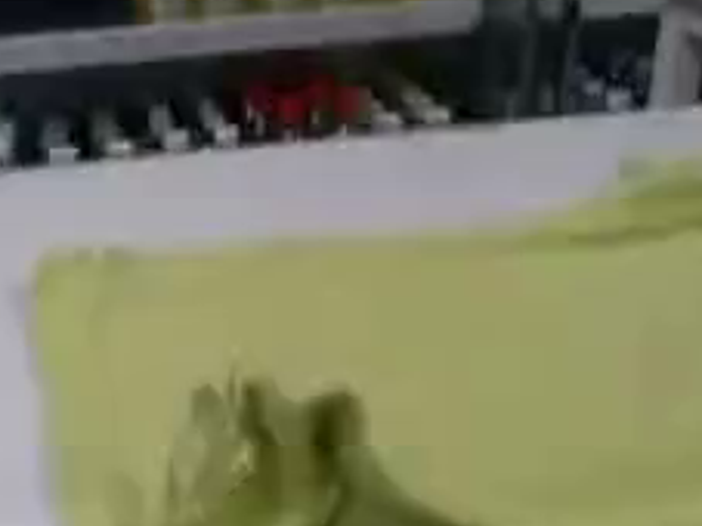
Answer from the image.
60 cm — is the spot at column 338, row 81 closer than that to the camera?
No
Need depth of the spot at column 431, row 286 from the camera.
Looks like 41.0 cm.
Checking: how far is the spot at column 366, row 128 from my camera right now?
The camera is 137.4 cm from the spot at column 366, row 128.
